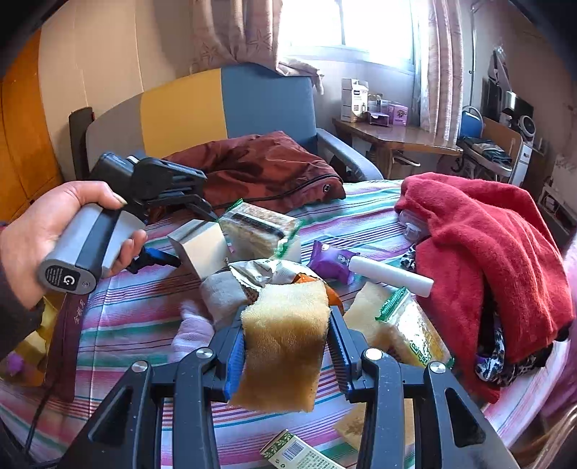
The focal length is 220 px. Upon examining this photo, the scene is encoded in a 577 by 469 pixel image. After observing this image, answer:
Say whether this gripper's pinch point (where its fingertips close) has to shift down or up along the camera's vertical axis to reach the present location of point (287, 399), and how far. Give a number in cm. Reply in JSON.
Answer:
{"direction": "down", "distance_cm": 3.8}

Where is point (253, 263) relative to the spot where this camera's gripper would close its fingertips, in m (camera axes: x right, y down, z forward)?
(-0.032, -0.027, 0.070)

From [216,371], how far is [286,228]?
0.188m

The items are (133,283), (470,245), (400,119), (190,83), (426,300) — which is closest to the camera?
(470,245)

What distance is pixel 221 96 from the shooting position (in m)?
0.692

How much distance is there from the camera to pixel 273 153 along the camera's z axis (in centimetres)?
36.8

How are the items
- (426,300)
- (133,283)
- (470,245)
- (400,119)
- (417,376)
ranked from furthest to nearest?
(400,119), (133,283), (426,300), (470,245), (417,376)

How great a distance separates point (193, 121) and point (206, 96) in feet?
0.375

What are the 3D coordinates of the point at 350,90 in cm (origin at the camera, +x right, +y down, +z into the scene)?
(29.6, -76.2, 80.6)

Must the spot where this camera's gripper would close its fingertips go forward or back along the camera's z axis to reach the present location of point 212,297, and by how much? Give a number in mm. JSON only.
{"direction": "forward", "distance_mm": 84}

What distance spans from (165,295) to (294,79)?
0.904 meters

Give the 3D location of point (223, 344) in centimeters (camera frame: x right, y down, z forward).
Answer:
(-2.5, 3.6, 8.1)

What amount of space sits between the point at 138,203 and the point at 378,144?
0.802m

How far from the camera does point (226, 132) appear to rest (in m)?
0.766

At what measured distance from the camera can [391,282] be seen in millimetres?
205

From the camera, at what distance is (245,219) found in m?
0.257

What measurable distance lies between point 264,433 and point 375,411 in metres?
0.153

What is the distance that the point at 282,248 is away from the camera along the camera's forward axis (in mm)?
231

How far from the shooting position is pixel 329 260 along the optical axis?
263 mm

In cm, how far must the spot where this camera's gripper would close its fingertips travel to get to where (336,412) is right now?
11.4

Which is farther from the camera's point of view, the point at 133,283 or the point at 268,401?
the point at 133,283

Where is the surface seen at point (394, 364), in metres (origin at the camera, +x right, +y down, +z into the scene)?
(0.038, 0.039, 0.065)

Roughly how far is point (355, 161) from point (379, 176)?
9.2cm

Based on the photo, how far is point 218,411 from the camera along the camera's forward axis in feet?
0.517

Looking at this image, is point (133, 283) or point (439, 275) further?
point (133, 283)

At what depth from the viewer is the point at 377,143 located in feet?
2.334
